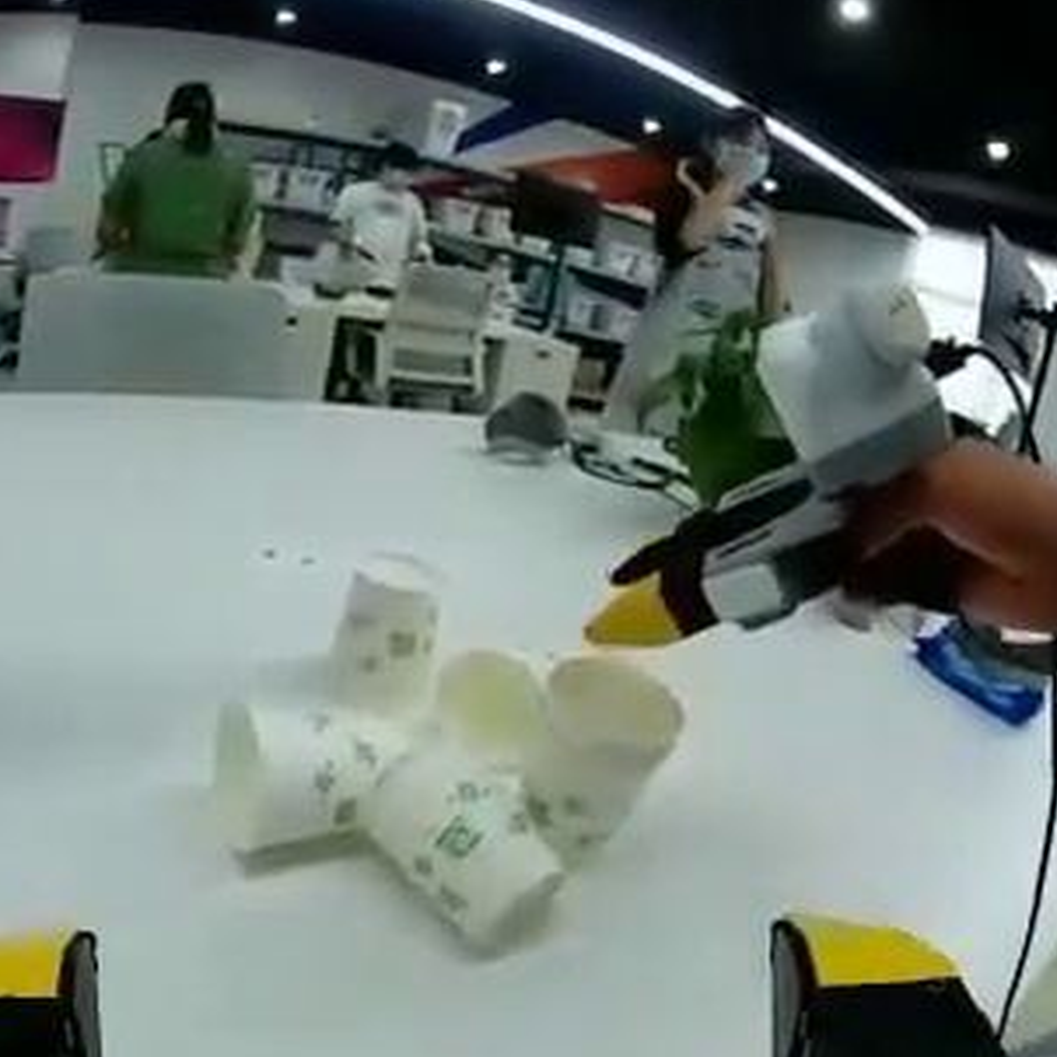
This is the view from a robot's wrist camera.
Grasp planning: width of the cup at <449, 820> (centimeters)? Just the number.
6.5
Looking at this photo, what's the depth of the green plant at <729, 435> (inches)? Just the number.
31.9
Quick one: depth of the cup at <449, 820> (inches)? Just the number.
12.6
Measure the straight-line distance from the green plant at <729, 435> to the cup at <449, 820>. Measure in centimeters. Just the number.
66.4
